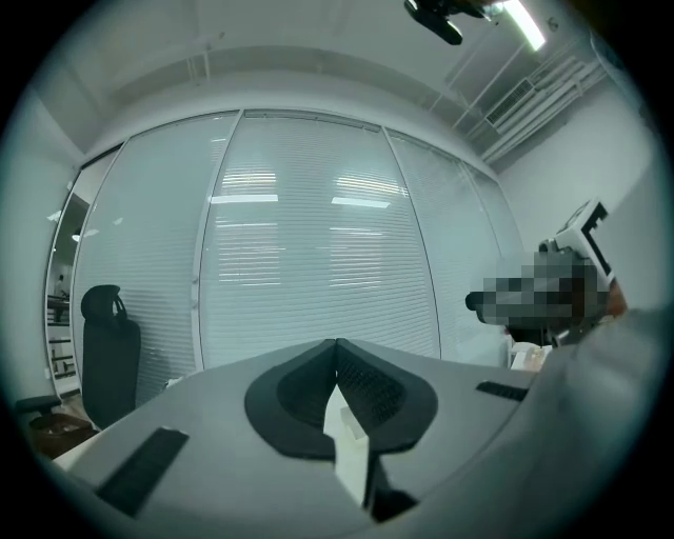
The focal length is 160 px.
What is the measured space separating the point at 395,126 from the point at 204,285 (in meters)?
1.91

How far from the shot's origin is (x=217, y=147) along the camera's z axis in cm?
66.2

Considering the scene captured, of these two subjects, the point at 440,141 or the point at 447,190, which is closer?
the point at 447,190

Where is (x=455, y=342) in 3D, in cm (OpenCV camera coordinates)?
(69.9, 44.6, 76.6)

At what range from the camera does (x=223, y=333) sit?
49.6cm

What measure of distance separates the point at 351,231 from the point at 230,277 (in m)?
0.56

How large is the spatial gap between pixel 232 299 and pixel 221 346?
18.6 cm

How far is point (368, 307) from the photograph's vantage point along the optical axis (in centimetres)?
67.6

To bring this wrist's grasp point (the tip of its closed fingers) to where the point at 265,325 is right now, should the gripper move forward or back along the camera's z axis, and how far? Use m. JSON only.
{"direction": "forward", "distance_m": 0.438}

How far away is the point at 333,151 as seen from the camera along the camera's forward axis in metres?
0.86

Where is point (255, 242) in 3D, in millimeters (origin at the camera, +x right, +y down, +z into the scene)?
(-342, -105, 612)

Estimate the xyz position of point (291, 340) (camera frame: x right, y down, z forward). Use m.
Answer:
(-0.176, 0.276, 0.558)

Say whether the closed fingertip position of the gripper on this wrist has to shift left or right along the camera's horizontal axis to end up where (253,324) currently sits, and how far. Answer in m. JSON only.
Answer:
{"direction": "left", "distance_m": 0.325}

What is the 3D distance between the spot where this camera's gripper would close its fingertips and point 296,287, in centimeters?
53.4

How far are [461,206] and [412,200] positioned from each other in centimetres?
62.9

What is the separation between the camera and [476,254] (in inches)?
40.15

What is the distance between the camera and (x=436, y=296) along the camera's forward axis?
0.80 m

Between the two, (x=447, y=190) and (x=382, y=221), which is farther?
(x=447, y=190)

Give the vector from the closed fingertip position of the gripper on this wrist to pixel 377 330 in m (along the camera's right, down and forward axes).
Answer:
(0.167, 0.221, 0.553)

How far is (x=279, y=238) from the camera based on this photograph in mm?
644

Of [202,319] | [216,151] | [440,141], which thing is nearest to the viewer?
[202,319]

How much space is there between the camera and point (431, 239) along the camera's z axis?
0.89m

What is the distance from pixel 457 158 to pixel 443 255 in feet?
5.13

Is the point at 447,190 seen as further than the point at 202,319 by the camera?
Yes

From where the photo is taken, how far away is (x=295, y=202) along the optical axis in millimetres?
705

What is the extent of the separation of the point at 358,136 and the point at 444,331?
1.43 metres

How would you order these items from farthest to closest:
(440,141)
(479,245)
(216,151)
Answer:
1. (440,141)
2. (479,245)
3. (216,151)
